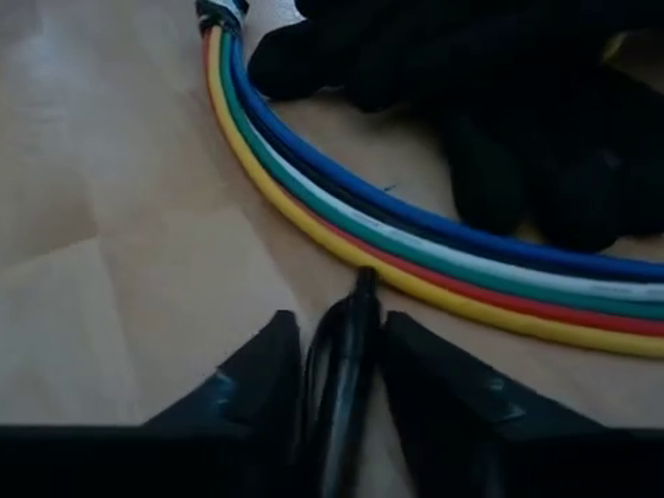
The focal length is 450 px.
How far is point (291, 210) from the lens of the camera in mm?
116

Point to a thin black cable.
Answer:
[343, 367]

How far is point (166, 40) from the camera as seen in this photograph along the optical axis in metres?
0.172

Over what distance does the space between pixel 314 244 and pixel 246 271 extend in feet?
0.061

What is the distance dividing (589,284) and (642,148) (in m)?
0.051

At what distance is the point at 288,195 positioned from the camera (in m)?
0.119

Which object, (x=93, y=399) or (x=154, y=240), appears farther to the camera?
(x=154, y=240)

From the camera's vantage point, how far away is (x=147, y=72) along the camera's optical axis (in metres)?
0.159

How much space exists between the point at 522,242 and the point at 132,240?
0.093 metres

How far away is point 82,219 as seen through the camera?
0.363 feet

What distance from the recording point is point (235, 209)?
12.0cm

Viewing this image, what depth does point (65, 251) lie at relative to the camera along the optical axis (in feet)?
0.346

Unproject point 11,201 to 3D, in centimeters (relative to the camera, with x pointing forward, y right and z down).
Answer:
(12.2, -9.2, -1.4)

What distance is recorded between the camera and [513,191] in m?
0.117

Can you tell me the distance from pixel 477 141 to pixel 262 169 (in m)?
0.059

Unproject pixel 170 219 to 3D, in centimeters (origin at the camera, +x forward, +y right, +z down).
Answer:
(11.5, -4.2, -0.8)

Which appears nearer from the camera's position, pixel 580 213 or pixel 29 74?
pixel 580 213
